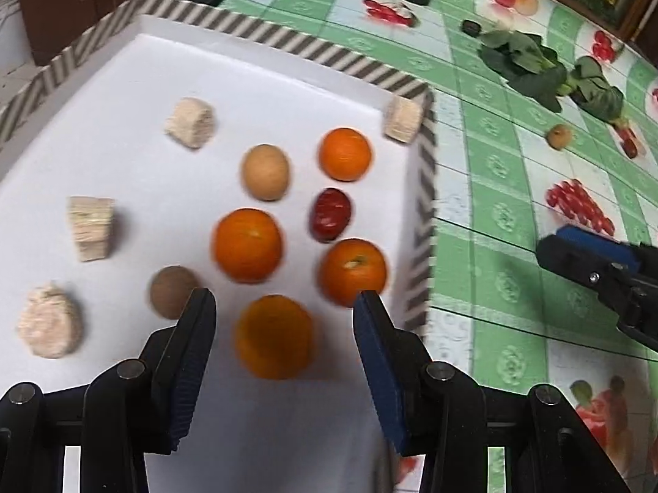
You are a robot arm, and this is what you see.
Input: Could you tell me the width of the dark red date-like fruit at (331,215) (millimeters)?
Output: 20mm.
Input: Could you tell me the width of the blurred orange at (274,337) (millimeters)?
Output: 31mm.
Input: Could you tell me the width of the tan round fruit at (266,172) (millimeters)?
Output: 26mm.
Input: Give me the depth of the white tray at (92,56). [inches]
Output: 8in.
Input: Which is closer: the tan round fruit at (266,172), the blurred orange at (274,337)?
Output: The blurred orange.
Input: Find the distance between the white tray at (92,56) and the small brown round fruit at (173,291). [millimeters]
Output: 170mm.
